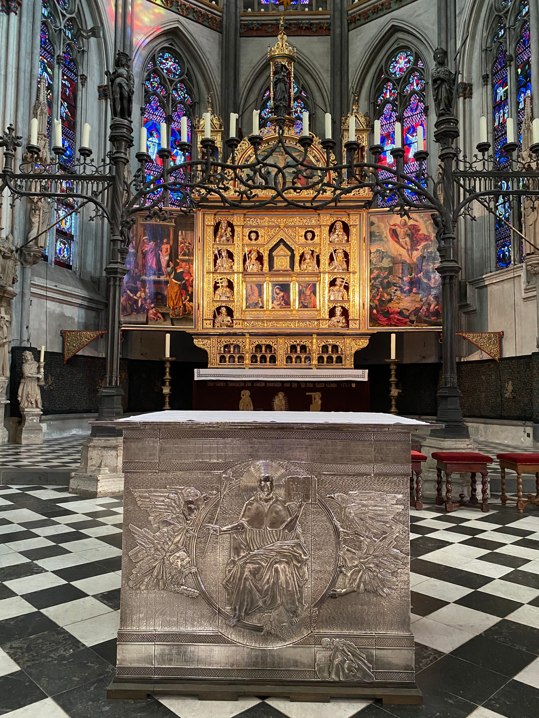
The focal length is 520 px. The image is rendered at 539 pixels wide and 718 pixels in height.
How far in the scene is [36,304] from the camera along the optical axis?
11.3m

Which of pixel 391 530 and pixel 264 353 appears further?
pixel 264 353

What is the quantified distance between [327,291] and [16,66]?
7.71 meters

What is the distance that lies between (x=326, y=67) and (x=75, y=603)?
17.4 meters

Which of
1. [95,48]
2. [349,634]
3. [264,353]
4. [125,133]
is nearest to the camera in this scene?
[349,634]

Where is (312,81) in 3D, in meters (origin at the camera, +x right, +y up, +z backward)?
(1.36, 8.89, -16.53)

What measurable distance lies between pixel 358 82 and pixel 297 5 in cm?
362

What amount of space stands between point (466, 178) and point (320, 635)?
568 centimetres

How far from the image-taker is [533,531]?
4.64m

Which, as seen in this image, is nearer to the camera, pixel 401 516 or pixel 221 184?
pixel 401 516

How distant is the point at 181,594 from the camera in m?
2.24

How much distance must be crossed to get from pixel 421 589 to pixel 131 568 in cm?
191

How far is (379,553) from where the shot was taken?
2.23 m

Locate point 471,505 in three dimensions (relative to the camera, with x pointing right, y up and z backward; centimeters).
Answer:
(217, -157, -555)

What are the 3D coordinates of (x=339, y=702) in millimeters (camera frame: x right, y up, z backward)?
(280, -1376, -2066)

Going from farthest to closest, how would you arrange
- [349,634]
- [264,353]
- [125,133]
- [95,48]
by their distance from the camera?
1. [95,48]
2. [264,353]
3. [125,133]
4. [349,634]

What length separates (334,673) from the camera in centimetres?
214

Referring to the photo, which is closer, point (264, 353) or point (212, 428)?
point (212, 428)

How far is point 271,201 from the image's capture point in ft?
19.2

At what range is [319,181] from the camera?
5.61 metres

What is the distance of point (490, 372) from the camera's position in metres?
11.2

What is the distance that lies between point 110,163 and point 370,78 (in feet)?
41.9

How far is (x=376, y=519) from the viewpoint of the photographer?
88.4 inches
